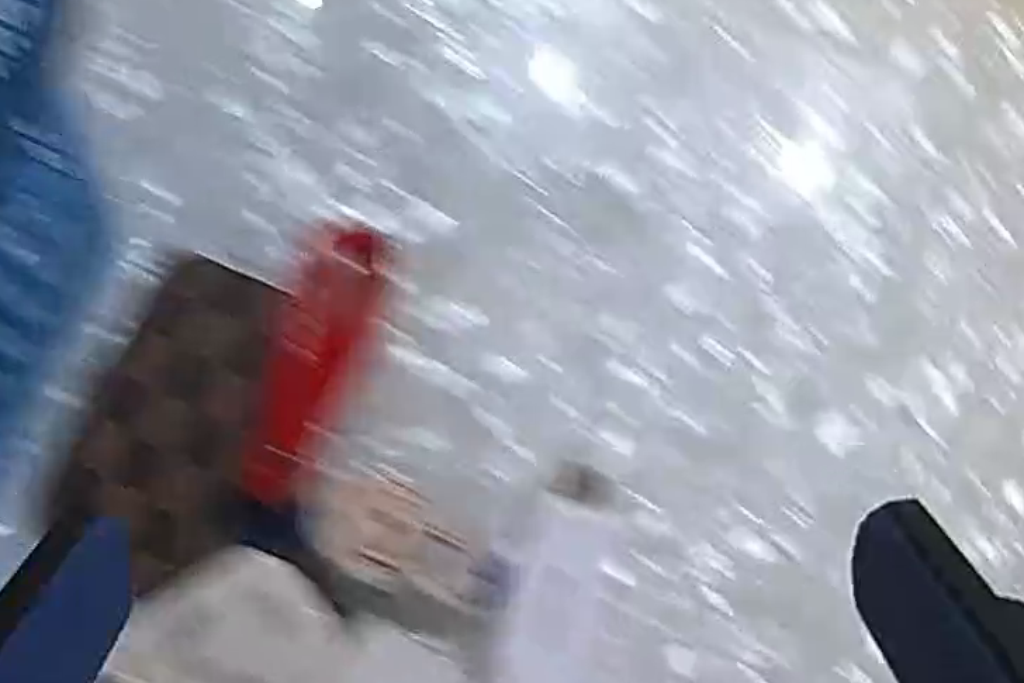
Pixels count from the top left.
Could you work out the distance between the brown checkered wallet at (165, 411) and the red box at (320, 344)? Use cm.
5.3

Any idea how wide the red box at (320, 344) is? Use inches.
1.2

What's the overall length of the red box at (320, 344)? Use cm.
9.2

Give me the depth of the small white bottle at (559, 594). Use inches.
9.6

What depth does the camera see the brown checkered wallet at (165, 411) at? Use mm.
247

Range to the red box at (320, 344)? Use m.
0.257

